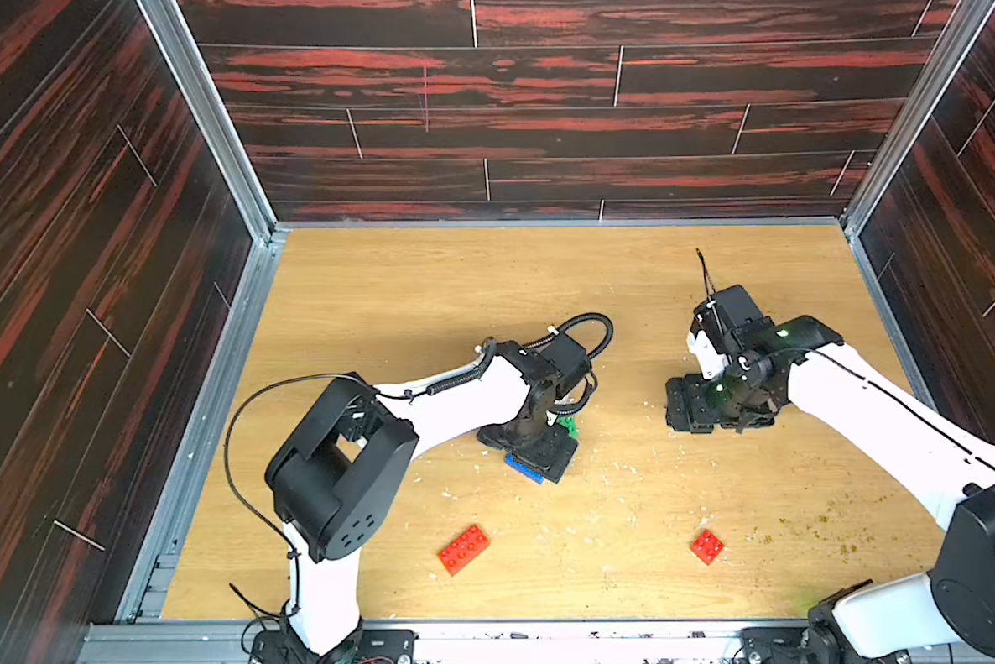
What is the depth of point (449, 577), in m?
0.821
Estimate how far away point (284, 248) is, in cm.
120.0
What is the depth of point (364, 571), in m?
0.831
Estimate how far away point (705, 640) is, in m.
0.784
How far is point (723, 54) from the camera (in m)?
0.964
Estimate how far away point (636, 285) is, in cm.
114.3
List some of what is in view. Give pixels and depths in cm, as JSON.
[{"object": "red lego brick", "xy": [467, 547], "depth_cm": 82.9}, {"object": "red small lego brick", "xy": [708, 547], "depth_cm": 82.6}]
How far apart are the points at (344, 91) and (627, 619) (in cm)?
88.8
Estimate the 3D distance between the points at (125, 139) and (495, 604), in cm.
80.3
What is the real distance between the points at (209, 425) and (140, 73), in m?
0.542
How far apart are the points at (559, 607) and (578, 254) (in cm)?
61.7
